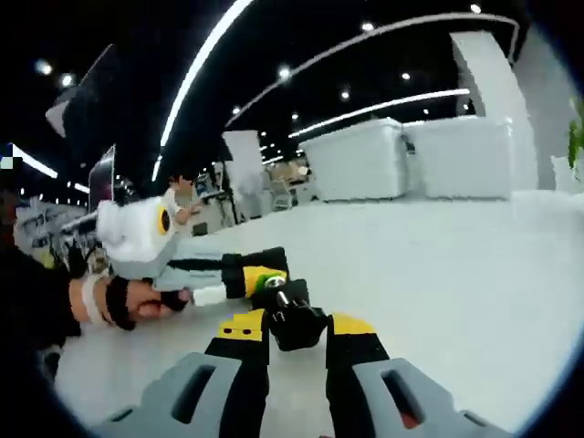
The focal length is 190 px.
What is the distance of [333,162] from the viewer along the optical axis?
0.743m

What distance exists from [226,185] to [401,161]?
5.148ft

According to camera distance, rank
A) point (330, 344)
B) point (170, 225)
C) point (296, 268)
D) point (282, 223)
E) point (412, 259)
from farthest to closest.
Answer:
point (282, 223) > point (296, 268) > point (412, 259) > point (170, 225) > point (330, 344)

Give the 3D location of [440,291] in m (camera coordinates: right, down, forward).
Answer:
(0.137, 0.071, 0.142)

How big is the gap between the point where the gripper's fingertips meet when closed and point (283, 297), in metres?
0.027

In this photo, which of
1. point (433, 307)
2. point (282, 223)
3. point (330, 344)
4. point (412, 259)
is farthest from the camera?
point (282, 223)

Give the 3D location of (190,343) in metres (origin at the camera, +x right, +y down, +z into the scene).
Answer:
(-0.097, 0.110, 0.123)

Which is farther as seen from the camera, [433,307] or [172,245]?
[172,245]

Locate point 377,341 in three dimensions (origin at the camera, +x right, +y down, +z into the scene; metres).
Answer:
(0.034, 0.055, 0.068)

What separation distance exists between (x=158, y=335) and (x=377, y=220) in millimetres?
456

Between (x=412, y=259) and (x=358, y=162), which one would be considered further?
(x=358, y=162)

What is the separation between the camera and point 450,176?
1.527 ft

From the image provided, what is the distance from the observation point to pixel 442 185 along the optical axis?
0.498m

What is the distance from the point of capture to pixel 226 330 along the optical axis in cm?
7.8

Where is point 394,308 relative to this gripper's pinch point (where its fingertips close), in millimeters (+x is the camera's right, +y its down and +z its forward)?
(72, 24, 15)

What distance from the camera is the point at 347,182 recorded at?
739 millimetres

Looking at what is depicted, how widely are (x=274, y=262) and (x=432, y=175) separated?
58.7 centimetres

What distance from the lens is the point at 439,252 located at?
0.699ft

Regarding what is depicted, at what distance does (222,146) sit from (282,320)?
2058mm

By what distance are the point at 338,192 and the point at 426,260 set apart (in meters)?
0.604

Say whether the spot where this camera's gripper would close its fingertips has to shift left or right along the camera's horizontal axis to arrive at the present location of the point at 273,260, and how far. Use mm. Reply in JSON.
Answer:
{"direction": "left", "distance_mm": 40}

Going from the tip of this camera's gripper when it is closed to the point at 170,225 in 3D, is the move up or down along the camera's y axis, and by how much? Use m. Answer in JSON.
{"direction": "up", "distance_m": 0.049}

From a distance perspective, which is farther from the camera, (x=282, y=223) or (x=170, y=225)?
(x=282, y=223)

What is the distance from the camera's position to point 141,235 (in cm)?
11.9

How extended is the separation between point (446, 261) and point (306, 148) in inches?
28.74

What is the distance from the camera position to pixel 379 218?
444 mm

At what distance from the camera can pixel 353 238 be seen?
0.341m
